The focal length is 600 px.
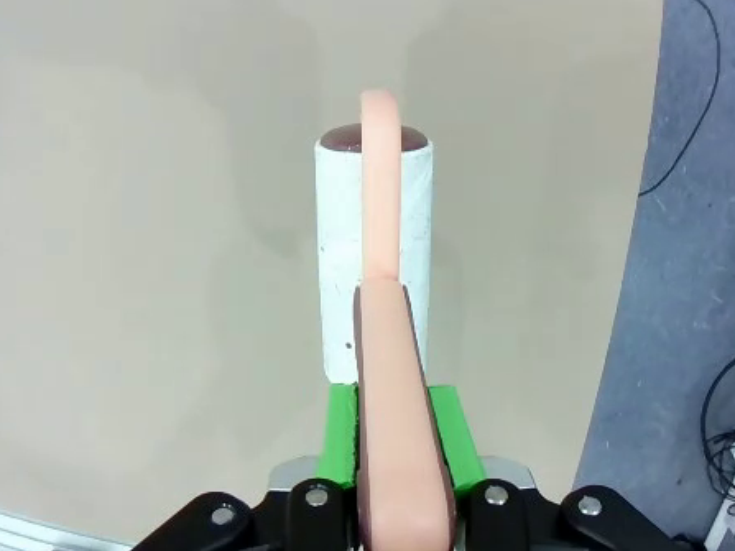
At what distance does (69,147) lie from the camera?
0.33 m

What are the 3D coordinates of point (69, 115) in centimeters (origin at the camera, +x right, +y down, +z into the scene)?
(-18.4, -9.6, 32.7)

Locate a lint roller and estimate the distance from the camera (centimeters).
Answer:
(374, 245), 18.8 centimeters

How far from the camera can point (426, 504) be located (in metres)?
0.11

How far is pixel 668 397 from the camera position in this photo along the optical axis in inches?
52.76

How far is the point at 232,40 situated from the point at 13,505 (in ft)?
1.33

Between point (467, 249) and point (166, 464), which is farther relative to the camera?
point (166, 464)

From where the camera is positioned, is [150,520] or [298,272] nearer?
[298,272]

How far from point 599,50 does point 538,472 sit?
0.929 ft

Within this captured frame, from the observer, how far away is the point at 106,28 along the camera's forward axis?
31.2cm

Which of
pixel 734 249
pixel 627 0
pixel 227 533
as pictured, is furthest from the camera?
pixel 734 249

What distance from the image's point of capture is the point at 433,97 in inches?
12.68

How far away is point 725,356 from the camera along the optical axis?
1304 millimetres

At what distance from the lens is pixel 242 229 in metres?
0.35

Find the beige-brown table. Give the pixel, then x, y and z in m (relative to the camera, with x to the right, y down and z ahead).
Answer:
[132, 107], at (-0.140, -0.098, 0.326)

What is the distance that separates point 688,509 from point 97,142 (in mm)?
1725

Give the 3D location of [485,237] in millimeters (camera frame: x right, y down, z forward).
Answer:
(69, -22, 345)

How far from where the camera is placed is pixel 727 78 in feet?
3.64

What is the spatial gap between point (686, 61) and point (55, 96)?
1.23m
